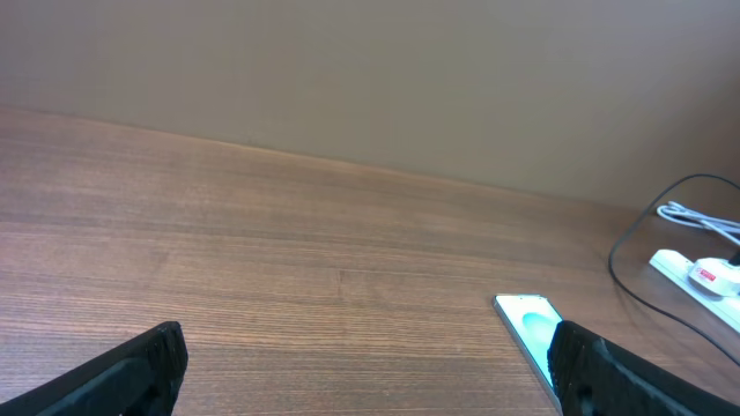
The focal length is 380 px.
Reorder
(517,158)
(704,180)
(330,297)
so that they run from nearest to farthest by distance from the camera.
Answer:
(330,297), (517,158), (704,180)

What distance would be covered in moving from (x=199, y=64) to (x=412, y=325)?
45.3 cm

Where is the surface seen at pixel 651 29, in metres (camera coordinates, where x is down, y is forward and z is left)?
(-0.287, 0.592, -0.449)

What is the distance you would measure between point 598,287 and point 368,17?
47.8 cm

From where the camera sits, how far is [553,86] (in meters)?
0.62

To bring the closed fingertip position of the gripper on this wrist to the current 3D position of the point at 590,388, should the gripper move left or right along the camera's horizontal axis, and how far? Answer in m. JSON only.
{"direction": "right", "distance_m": 0.048}

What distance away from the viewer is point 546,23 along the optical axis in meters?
0.56

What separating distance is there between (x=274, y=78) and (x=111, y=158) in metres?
0.24

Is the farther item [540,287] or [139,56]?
[139,56]

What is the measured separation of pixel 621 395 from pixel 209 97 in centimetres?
59.2

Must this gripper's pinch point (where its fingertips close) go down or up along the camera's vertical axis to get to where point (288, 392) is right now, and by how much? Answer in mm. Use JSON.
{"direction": "down", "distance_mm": 94}

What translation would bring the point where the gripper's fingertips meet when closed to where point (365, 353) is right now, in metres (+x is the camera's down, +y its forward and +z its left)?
(0.084, 0.210, 0.003)

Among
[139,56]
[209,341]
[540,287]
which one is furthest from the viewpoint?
[139,56]

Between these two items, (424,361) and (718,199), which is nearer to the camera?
(424,361)

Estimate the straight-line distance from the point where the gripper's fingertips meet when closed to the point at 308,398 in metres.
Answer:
0.20

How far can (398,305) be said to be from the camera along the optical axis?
36.3 cm

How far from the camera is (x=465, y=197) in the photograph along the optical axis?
0.63m

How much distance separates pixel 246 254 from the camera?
0.37 metres

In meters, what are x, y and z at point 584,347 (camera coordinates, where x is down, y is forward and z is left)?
(0.030, 0.081, -0.046)

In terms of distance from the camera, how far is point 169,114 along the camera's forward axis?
0.55 m

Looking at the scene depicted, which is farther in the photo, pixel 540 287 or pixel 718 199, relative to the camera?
pixel 718 199

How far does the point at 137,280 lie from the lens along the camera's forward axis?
311 millimetres

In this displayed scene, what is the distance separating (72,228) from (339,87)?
380mm

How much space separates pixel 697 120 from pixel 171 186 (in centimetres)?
90.5

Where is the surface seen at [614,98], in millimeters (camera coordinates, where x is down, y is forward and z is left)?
(-193, 649, -426)

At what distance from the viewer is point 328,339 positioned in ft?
1.01

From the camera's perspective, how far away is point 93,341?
10.06 inches
